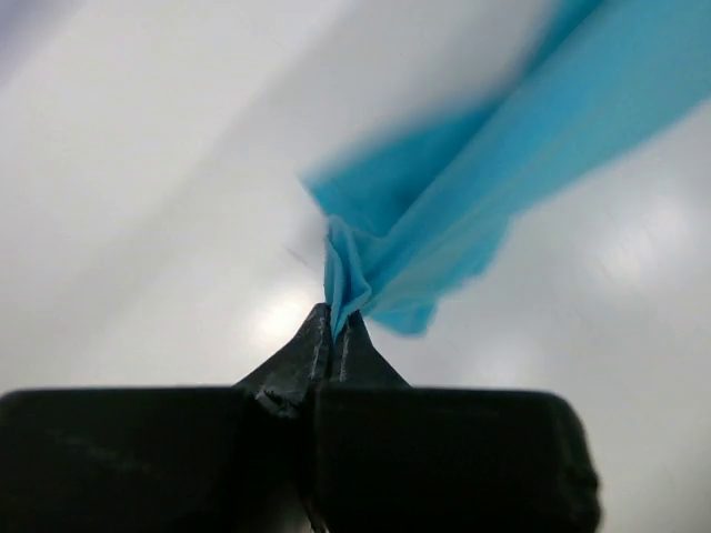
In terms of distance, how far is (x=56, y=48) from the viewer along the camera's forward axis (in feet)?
1.055

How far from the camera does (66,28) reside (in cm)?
32.0

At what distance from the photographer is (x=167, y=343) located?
13.72 inches

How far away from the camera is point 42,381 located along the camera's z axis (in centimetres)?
35.4

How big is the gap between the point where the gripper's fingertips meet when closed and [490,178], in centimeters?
18.7

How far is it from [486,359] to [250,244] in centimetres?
20.7

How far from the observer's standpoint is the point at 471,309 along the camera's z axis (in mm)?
343

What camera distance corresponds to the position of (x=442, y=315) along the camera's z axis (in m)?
0.344

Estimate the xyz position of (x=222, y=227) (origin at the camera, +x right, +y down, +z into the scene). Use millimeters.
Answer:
(-102, -34, 336)

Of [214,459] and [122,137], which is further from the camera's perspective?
[122,137]

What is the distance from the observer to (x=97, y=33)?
0.320 meters

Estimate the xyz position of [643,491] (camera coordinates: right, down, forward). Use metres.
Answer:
(0.242, 0.185, 0.362)

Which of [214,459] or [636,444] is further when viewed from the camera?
[636,444]

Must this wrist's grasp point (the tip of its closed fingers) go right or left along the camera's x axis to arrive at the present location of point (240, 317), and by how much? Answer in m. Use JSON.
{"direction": "left", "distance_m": 0.085}

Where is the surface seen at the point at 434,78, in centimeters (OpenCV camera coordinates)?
(5.9, -14.2, 32.1)

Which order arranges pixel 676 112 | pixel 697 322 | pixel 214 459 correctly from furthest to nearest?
1. pixel 697 322
2. pixel 676 112
3. pixel 214 459

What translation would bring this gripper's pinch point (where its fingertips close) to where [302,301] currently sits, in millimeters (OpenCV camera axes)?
(-35, 8, 193)

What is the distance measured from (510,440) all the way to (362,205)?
0.305 m

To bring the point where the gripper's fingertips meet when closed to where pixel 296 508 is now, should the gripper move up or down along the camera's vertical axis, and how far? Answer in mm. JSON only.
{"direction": "down", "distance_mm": 23}

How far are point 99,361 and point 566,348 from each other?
0.376m

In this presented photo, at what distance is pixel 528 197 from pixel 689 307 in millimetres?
162

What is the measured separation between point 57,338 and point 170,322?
9.5 cm

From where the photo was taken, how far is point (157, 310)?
1.132 ft

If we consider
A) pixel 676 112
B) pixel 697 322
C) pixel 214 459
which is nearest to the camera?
pixel 214 459

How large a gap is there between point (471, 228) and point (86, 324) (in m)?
0.310

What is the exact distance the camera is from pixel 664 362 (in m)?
0.347

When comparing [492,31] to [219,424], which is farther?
[492,31]
